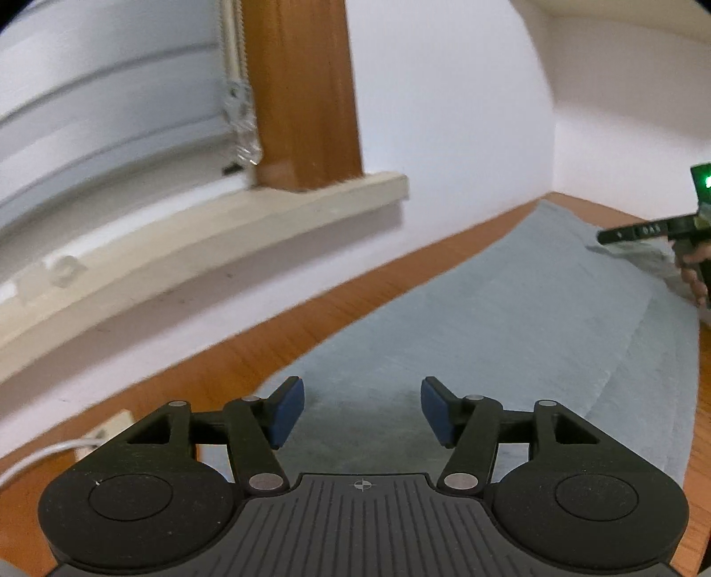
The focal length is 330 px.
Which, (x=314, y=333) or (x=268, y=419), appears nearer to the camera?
(x=268, y=419)

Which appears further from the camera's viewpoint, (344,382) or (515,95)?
(515,95)

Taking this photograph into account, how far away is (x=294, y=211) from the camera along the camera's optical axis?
0.873 ft

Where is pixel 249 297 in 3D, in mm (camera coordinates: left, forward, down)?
(109, 311, -3)

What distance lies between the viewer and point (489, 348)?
9.72 inches

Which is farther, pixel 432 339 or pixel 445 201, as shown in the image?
pixel 445 201

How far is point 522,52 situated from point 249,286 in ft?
2.058

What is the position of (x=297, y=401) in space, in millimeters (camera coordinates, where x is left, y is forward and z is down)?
(25, 123, 39)

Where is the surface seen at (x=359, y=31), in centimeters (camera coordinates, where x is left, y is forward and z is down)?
(0.2, 26.9, -29.1)

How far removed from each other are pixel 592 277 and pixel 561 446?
0.334 metres

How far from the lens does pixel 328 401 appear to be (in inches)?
8.49

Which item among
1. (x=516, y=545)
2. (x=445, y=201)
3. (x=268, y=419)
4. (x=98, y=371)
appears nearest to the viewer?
(x=516, y=545)

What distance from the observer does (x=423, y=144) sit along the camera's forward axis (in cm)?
37.8

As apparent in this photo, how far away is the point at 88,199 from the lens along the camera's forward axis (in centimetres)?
22.9

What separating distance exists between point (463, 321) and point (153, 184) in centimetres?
33.6

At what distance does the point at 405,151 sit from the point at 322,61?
0.154 meters

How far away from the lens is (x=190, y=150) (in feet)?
0.914

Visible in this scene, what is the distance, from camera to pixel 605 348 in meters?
0.222

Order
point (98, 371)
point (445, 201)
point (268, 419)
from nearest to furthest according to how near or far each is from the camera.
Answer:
point (268, 419)
point (98, 371)
point (445, 201)

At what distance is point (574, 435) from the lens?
0.245 ft

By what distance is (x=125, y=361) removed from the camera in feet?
0.804

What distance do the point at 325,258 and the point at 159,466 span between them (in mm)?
308

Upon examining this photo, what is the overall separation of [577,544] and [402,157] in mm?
392
